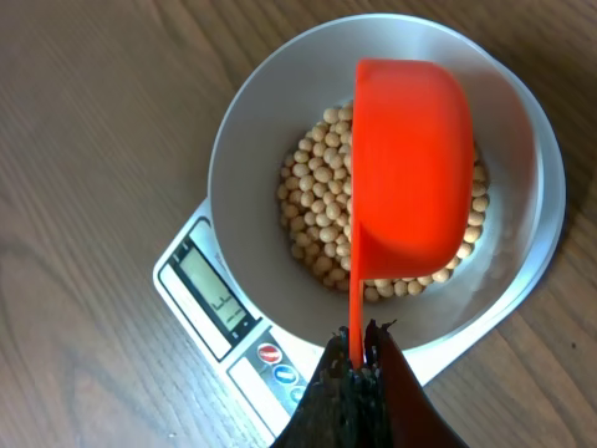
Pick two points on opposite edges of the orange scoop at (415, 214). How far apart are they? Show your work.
True size ≈ 2.8 cm
Edges: (353, 212), (466, 217)
Size in pixels = √((466 - 353)² + (217 - 212)²) = 113 px
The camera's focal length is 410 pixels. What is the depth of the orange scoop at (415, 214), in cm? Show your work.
Depth = focal length · true size / size in pixels = 410 · 2.8 / 113 = 10.2 cm
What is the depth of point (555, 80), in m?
0.197
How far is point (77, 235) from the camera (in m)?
0.285
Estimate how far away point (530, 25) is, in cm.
20.1
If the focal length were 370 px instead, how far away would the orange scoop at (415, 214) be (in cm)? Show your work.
Depth = focal length · true size / size in pixels = 370 · 2.8 / 113 = 9.2 cm
